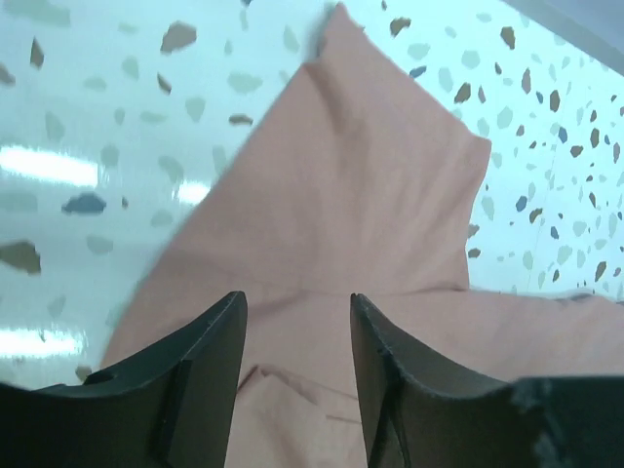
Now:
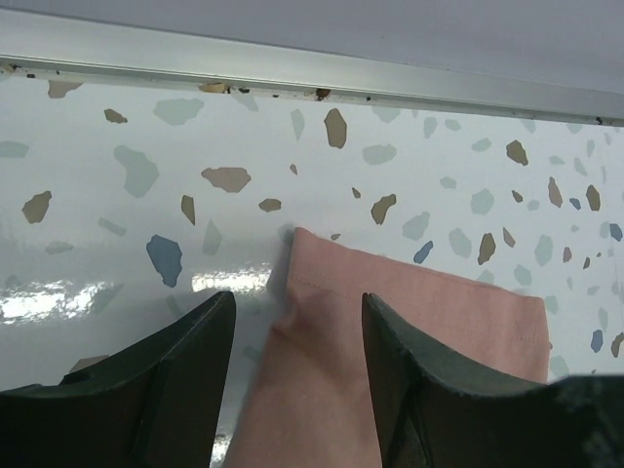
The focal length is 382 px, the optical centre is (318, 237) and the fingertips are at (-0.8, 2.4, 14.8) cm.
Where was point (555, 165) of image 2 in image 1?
[534, 61]
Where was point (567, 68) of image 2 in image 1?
out of view
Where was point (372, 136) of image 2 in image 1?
out of view
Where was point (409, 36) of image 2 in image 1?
out of view
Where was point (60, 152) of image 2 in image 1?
out of view
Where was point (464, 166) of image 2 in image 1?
[466, 26]
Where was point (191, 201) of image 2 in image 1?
out of view
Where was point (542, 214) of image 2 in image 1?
[512, 92]
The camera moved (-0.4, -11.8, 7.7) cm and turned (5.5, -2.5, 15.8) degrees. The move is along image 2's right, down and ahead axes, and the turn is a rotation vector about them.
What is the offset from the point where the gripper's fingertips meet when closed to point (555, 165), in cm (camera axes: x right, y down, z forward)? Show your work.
Match in image 1: (534, 61)
Lens distortion: small
Without the rotation = (534, 61) rotated by (-5.5, 2.5, -15.8) degrees = (495, 48)
Parallax in y = 48 − 165 = -117 px
Pixels from centre = 48 − 237 = -189 px
Depth = (focal length × move down − pixels from centre × move ahead) ÷ parallax = (382 × (-11.8) − (-189) × 7.7) ÷ (-117) = (-4507.6 − (-1455.3)) ÷ (-117) = -3052.3 ÷ (-117) = 26.1 cm
Right of the camera ≈ 16.4 cm
Down from the camera ≈ -5.0 cm
From the fingertips = (right, down, depth) − fingertips = (16.4, -5.0, 26.1) − (-0.8, 2.4, 14.8) = (17.2, -7.4, 11.3) cm
Between the fingers? no
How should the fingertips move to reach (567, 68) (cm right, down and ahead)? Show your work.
Match in image 1: out of view, so can't triangulate
Depth ≈ 25.8 cm
Right of the camera ≈ 17.1 cm
Down from the camera ≈ -11.6 cm
From the fingertips = (right, down, depth) − fingertips = (17.1, -11.6, 25.8) − (-0.8, 2.4, 14.8) = (17.9, -14.0, 11.0) cm
Between the fingers? no
